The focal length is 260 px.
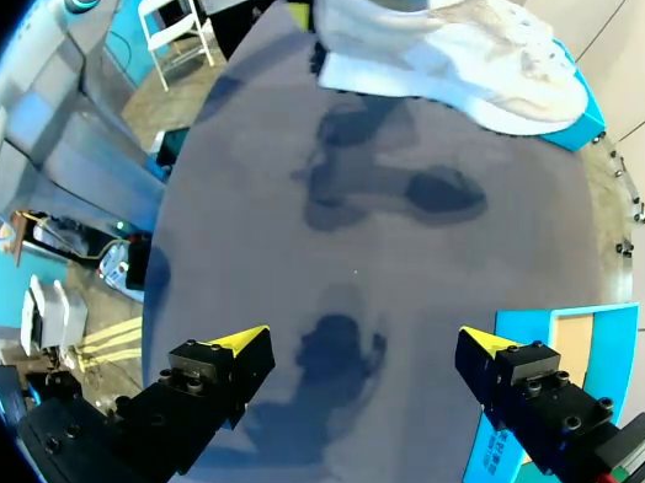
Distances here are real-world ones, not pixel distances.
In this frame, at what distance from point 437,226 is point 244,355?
38.2 cm

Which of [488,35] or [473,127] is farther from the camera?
[473,127]

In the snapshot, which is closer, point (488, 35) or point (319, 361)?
point (488, 35)

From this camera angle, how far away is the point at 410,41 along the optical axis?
0.14 metres

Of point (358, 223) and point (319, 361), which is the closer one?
point (319, 361)

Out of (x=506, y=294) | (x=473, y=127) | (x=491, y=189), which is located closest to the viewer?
(x=506, y=294)

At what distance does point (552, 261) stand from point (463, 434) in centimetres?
37.5

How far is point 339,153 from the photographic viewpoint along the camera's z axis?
440mm

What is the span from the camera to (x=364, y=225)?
0.41 meters

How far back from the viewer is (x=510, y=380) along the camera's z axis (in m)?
0.06

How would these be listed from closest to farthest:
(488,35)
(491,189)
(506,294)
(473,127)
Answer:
(488,35) → (506,294) → (491,189) → (473,127)

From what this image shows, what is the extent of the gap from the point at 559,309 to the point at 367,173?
0.47 metres

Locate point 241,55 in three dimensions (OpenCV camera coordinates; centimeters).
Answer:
(-23.8, -48.4, 53.7)

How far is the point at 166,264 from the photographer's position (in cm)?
42.5

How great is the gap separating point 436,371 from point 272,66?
0.71 metres

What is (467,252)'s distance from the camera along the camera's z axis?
38.2cm

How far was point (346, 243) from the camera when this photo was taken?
1.326ft

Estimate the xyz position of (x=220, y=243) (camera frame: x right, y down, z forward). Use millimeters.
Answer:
(-176, 5, 423)

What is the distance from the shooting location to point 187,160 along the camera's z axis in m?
0.47

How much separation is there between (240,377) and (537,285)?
502mm

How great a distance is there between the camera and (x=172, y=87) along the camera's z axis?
1.58 m

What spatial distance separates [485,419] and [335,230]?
420mm

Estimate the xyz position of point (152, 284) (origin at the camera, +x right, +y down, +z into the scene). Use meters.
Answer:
(-0.334, 0.082, 0.419)
